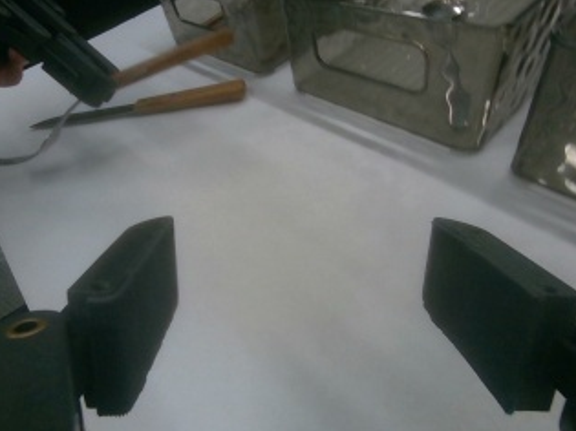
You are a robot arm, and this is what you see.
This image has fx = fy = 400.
depth order point (169,57) vs point (247,22) - farther:
point (247,22)
depth order point (439,225) vs point (416,44) - farther:
point (416,44)
depth order point (492,207) vs point (15,136) - farther:
point (15,136)
point (169,57)–point (492,207) distance (inches):
9
